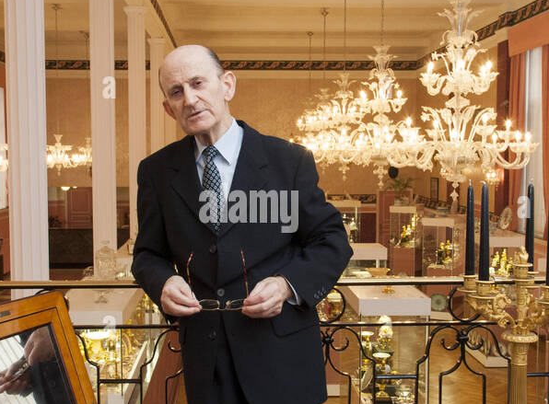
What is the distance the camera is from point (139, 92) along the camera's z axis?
10700mm

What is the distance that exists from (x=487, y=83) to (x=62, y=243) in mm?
13634

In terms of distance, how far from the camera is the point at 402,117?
20715 millimetres

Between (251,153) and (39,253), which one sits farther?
(39,253)

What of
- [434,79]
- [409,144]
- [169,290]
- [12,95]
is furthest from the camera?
[409,144]

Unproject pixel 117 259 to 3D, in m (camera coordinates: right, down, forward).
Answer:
(-1.73, 0.64, 8.06)

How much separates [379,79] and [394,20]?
25.5ft

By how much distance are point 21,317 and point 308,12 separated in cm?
1356

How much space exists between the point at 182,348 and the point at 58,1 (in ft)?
42.6

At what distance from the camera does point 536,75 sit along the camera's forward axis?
12.4 meters

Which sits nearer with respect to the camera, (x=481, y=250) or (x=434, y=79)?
(x=481, y=250)

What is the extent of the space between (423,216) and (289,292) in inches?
550

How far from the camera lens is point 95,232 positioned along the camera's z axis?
8.15 m

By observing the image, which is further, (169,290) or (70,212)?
(70,212)

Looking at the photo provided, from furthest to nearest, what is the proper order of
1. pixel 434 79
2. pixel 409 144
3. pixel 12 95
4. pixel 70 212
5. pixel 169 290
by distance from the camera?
1. pixel 70 212
2. pixel 409 144
3. pixel 434 79
4. pixel 12 95
5. pixel 169 290

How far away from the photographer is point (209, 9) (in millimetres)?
14774

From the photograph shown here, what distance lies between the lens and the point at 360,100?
9400 millimetres

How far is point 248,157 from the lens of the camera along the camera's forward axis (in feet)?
6.45

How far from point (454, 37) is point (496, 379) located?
483 cm

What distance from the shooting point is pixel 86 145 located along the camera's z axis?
55.4ft

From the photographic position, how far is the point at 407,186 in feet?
57.1

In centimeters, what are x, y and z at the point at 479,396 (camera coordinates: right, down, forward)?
(224, 214, 806)

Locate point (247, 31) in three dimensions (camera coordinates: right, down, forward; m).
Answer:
(-0.62, -3.73, 16.58)
